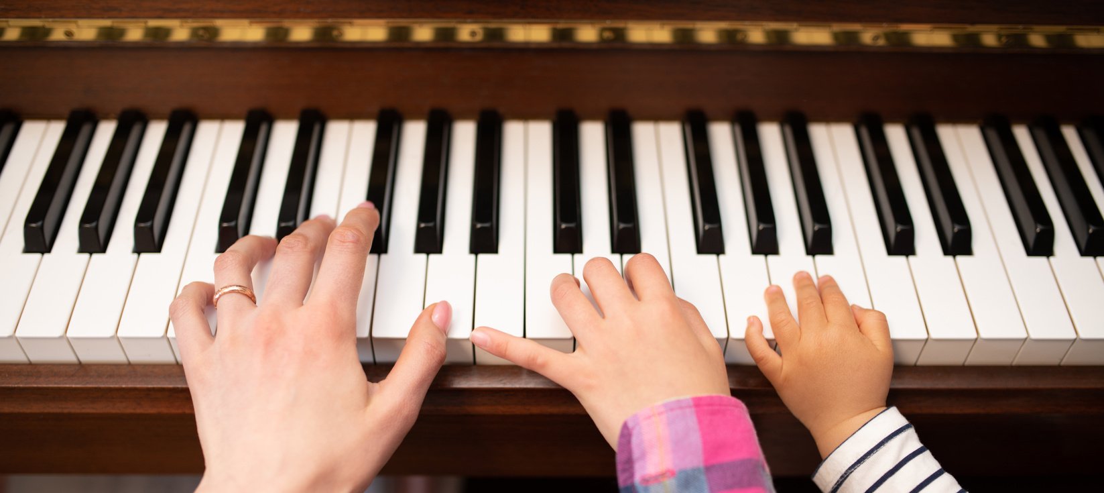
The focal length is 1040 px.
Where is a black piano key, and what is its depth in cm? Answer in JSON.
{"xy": [566, 185], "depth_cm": 54.5}
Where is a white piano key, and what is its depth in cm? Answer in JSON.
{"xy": [167, 262], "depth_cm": 51.6}
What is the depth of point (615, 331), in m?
0.464
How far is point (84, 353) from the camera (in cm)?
50.0
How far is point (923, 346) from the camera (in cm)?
50.0
